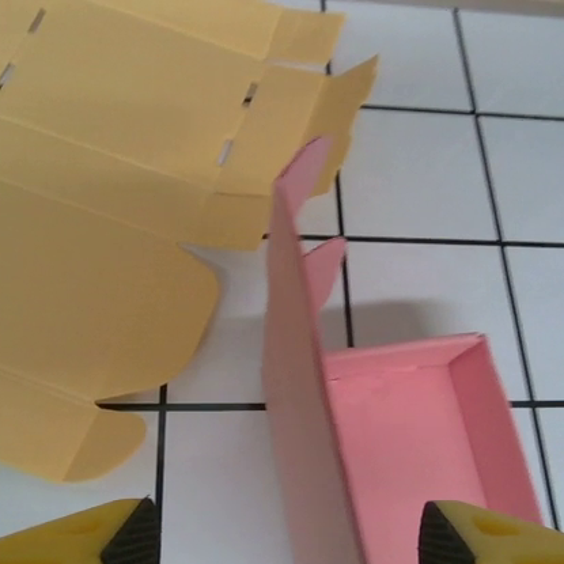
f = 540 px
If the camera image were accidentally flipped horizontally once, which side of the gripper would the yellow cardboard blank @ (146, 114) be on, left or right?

Right.

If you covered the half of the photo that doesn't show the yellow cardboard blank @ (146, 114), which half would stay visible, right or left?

Left.

